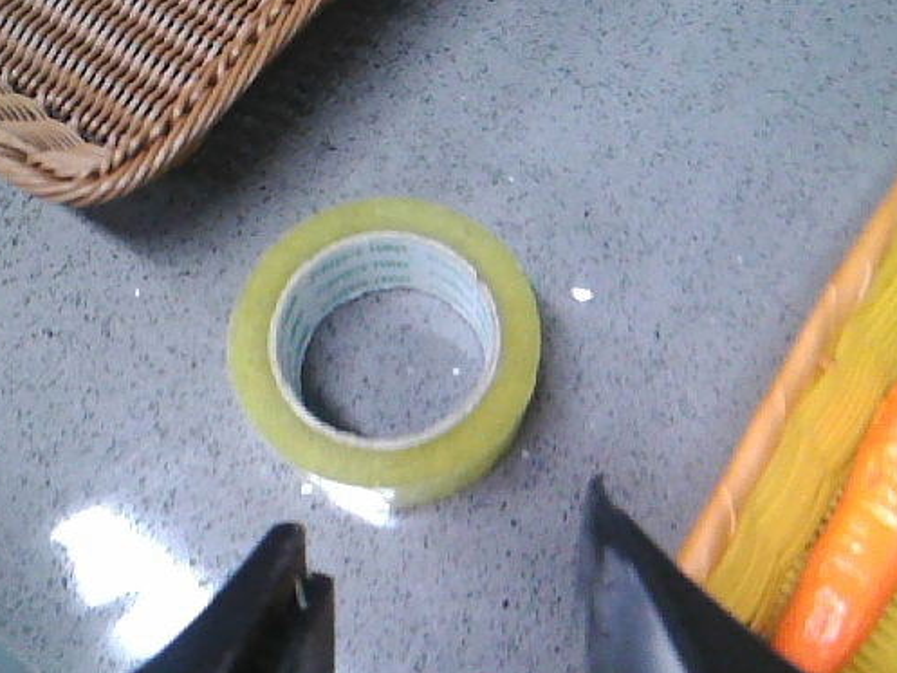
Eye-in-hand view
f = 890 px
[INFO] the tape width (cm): 11
